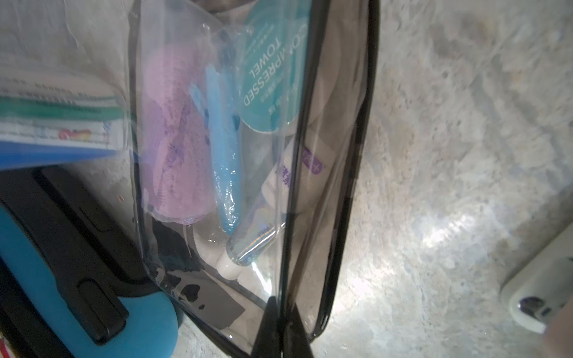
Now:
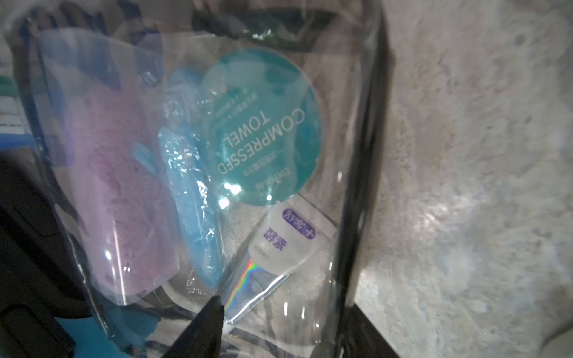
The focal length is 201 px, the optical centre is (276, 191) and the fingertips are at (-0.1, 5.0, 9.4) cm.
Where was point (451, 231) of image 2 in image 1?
[420, 204]
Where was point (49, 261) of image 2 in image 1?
[106, 249]
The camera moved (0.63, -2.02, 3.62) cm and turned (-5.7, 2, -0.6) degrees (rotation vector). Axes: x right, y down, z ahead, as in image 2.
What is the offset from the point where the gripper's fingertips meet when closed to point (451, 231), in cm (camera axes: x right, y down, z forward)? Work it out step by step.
In image 1: (420, 204)
Lens distortion: small
Corrected for the turn = (420, 204) rotated by (5.7, -2, 0.6) degrees = (409, 185)
Shift in y = 185 - 231 = -46 px
Pixels from centre = 185 - 191 = -6 px
Depth = (focal length * move down - pixels from centre * move ahead) / shift = (201 * (-2.02) - (-6) * 3.62) / (-46) = (-406.02 - (-21.72)) / (-46) = -384.3 / (-46) = 8.4 cm
Right of the camera ~ 7.3 cm
Down from the camera ~ 1.5 cm
From the fingertips = (right, down, depth) - fingertips = (7.3, 1.5, 8.4) - (-0.1, 5.0, 9.4) = (7.4, -3.5, -1.0) cm
Is that point where the fingertips would close? no
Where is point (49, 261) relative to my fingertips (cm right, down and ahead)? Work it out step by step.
In image 1: (106, 249)
Lens distortion: small
Corrected for the turn = (106, 249) rotated by (5.7, -2, 0.6) degrees = (97, 227)
Shift in x = 97 - 49 = 48 px
Pixels from centre = 97 - 276 = -179 px
Depth = (focal length * move right - pixels from centre * move ahead) / shift = (201 * 0.63 - (-179) * 3.62) / 48 = (126.63 - (-647.98)) / 48 = 774.61 / 48 = 16.1 cm
Right of the camera ~ -18.3 cm
Down from the camera ~ 5.2 cm
From the fingertips = (right, down, depth) - fingertips = (-18.3, 5.2, 16.1) - (-0.1, 5.0, 9.4) = (-18.2, 0.2, 6.7) cm
Is that point where the fingertips would close? no
